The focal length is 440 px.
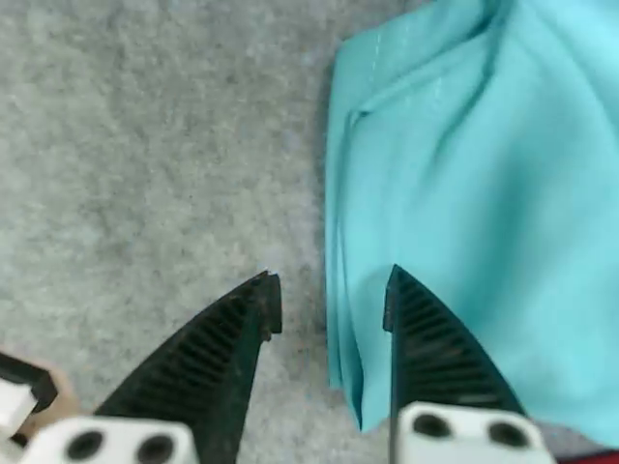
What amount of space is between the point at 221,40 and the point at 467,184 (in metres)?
0.077

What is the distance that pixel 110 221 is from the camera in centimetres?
13.2

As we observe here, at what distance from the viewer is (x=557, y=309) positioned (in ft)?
0.440

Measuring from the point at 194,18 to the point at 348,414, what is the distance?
143mm

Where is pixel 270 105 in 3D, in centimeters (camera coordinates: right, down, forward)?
(-0.9, -3.1, 11.4)

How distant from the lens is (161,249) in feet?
0.447

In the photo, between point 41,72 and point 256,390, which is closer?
point 41,72

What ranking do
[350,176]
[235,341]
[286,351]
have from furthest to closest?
[286,351]
[350,176]
[235,341]

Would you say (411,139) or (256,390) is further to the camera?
(256,390)

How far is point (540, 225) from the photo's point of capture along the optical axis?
126 millimetres

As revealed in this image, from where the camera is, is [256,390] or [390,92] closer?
[390,92]

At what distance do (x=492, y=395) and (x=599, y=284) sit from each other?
2.88 inches

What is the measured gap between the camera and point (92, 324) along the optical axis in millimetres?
151

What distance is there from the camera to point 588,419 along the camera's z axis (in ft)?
0.495

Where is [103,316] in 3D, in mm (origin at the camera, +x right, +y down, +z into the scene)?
(-68, 30, 150)

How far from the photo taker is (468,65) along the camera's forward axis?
0.360 feet

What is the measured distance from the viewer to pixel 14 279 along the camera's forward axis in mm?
143

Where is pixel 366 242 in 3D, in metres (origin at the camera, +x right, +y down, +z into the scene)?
(0.019, 0.005, 0.132)

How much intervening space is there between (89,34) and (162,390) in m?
0.085

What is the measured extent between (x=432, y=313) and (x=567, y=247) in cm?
5.2

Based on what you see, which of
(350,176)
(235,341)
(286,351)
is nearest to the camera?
(235,341)

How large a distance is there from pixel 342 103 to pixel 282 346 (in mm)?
85

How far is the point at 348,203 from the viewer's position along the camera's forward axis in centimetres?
12.6
